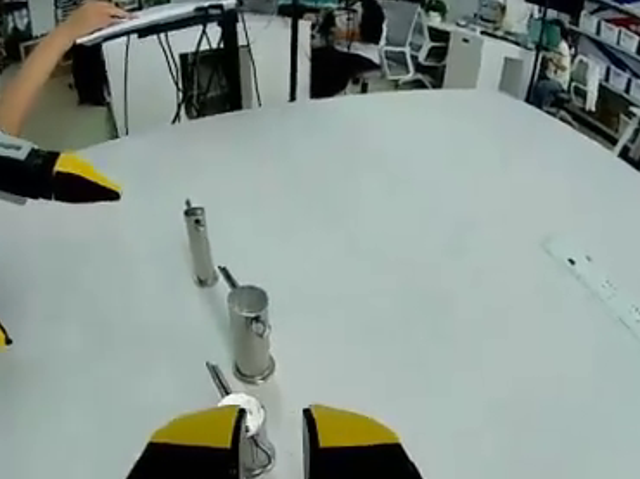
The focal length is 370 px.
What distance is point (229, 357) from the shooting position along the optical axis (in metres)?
0.22

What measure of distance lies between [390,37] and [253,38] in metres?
1.04

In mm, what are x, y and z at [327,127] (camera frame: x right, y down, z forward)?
(15, -167, 527)

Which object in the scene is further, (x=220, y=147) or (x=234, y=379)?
(x=220, y=147)

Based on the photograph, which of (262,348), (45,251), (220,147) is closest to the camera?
(262,348)

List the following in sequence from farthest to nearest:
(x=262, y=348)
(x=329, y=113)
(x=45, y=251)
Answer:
(x=329, y=113) → (x=45, y=251) → (x=262, y=348)

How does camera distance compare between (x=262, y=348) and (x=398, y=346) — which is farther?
(x=398, y=346)

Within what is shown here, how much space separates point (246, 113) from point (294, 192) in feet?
0.85

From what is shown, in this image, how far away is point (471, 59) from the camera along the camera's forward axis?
9.089 feet

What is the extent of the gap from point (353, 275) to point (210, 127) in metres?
0.35

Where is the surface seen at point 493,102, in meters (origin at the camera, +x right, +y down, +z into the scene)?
(0.434, -0.325, 0.772)

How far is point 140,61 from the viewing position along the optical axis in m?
1.56

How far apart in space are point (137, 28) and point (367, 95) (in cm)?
43.8

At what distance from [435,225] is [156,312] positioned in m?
0.26

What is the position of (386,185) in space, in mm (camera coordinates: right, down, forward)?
(76, -60, 403)

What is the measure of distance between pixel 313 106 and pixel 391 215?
1.078 ft

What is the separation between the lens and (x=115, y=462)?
0.497 feet

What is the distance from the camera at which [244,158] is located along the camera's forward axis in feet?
1.42

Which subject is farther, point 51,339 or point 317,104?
point 317,104

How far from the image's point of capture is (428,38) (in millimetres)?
2851

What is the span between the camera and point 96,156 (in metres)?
0.43

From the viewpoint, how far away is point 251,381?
0.21 metres

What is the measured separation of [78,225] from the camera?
311 mm
